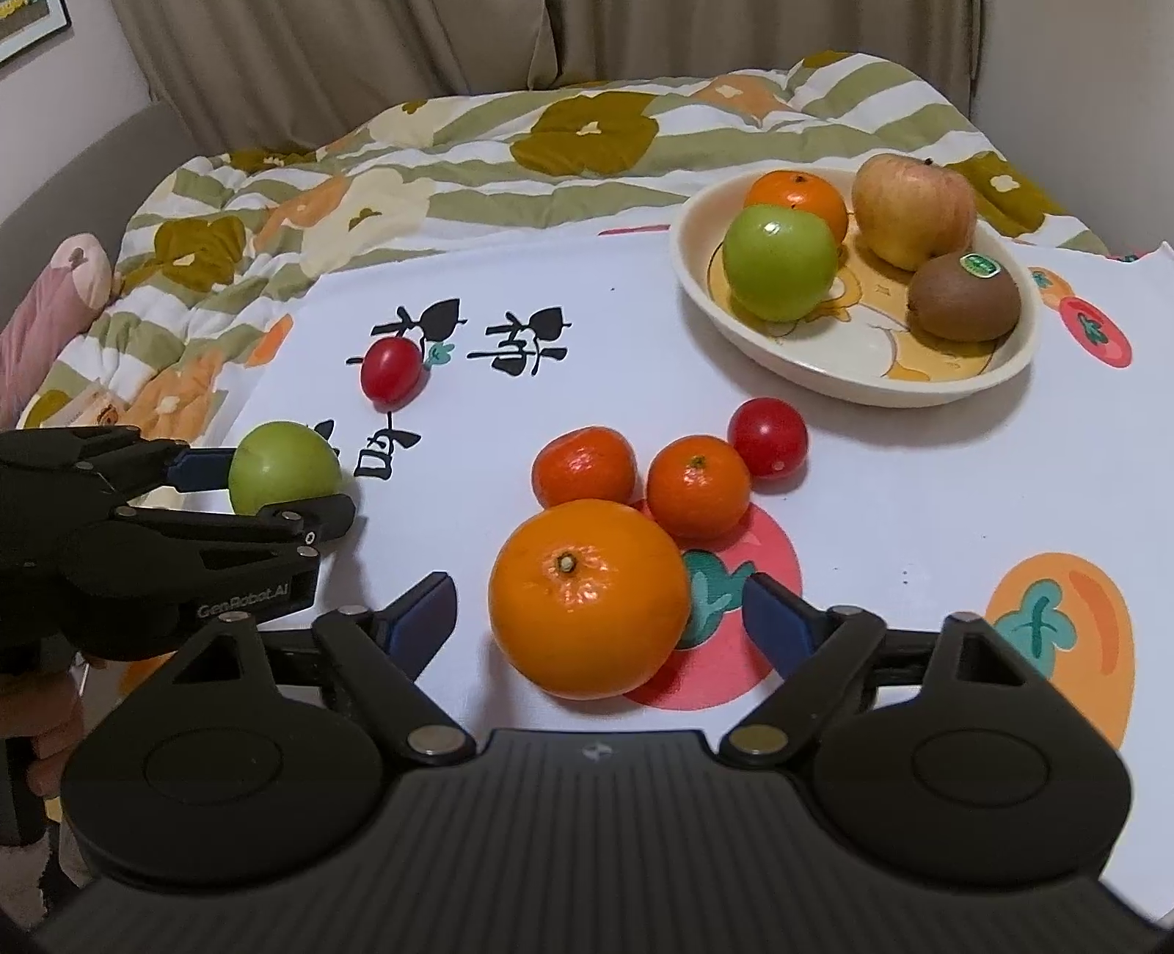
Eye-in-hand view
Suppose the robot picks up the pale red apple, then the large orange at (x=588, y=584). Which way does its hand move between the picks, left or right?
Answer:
left
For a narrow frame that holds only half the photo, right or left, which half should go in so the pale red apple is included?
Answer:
right
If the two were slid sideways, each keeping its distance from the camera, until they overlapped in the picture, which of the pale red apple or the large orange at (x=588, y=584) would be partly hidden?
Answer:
the pale red apple
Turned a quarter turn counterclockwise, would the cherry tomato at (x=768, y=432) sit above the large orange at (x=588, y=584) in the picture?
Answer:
yes
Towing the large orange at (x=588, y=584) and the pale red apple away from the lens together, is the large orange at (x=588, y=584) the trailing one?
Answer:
yes
